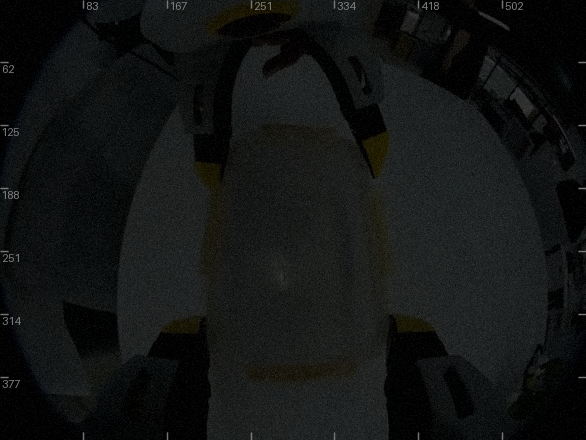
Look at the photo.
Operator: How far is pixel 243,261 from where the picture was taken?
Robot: 130 millimeters
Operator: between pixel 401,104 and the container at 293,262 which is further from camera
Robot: pixel 401,104
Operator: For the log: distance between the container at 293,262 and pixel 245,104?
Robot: 267 millimeters
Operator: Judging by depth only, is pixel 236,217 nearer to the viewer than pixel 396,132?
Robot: yep
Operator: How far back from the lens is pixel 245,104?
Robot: 261 millimeters
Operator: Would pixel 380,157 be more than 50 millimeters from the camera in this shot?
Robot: yep
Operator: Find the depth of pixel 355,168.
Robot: 160 millimeters
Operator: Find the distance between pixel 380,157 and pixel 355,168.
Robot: 35 millimeters
